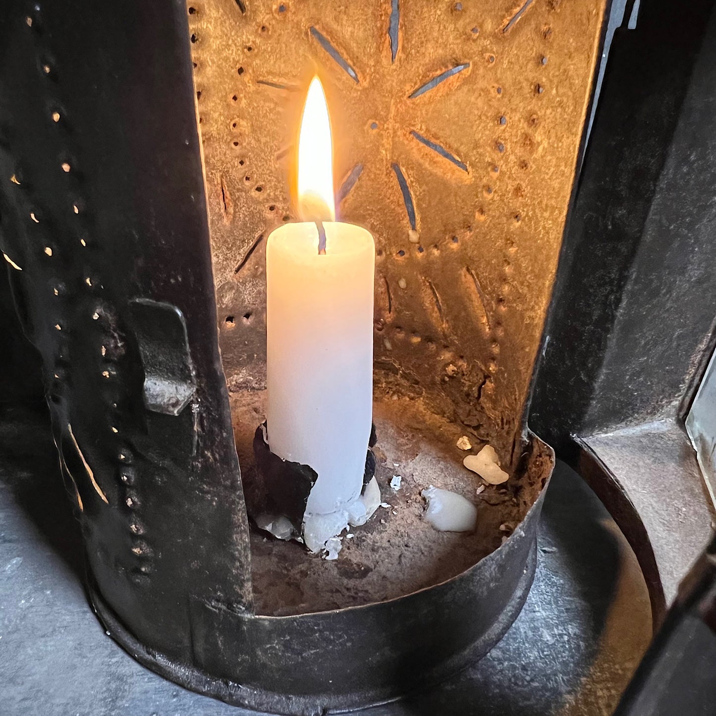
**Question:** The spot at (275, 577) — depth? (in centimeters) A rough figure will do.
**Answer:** Estimated at 22 cm.

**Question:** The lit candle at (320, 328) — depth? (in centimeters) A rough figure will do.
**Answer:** Estimated at 21 cm.

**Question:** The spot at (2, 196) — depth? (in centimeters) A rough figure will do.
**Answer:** Estimated at 18 cm.

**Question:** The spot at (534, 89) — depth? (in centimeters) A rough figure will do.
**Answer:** Estimated at 22 cm.

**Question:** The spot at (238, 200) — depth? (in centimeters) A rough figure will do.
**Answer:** Estimated at 27 cm.

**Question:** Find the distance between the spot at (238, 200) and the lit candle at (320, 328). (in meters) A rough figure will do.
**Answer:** Estimated: 0.07 m.

